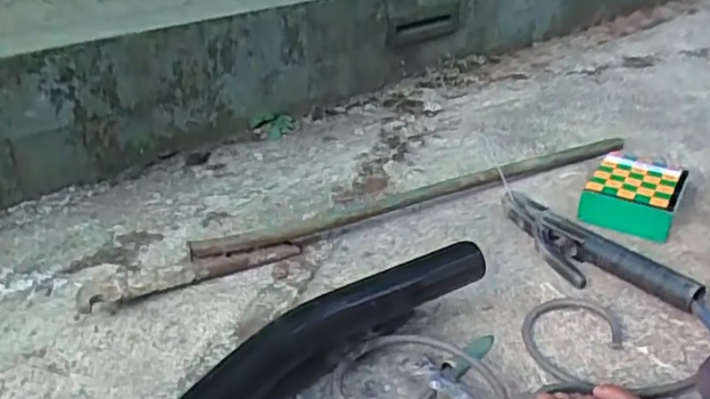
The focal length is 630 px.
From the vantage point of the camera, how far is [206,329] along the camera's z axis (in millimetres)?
674

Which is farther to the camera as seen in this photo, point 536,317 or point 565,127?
point 565,127

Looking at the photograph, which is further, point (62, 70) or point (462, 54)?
point (462, 54)

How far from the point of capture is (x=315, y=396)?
1.939ft

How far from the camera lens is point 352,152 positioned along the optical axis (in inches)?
41.89

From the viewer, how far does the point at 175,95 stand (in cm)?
99.6

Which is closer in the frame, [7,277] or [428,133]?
[7,277]

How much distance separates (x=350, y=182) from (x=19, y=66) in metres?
0.480

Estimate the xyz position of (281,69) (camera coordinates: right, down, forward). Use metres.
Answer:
(-0.130, -0.229, 1.117)

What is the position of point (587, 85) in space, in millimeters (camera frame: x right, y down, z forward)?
(512, -251, 1398)

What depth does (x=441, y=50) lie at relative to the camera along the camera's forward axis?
1411 mm

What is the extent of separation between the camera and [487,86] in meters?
1.387

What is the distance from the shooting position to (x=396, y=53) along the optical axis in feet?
4.399

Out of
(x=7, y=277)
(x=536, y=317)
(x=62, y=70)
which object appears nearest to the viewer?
(x=536, y=317)

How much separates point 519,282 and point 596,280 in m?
0.092

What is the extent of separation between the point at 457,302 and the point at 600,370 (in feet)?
0.536

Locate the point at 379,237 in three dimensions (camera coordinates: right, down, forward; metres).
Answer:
(0.032, 0.050, 0.836)

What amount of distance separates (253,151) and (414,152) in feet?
0.886

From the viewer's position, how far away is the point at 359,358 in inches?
24.49

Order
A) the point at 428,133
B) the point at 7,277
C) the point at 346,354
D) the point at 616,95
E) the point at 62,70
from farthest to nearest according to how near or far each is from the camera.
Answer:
the point at 616,95
the point at 428,133
the point at 62,70
the point at 7,277
the point at 346,354

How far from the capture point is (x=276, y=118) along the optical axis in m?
1.135

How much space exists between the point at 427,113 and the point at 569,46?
2.294 ft

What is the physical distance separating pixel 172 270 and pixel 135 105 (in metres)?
0.346
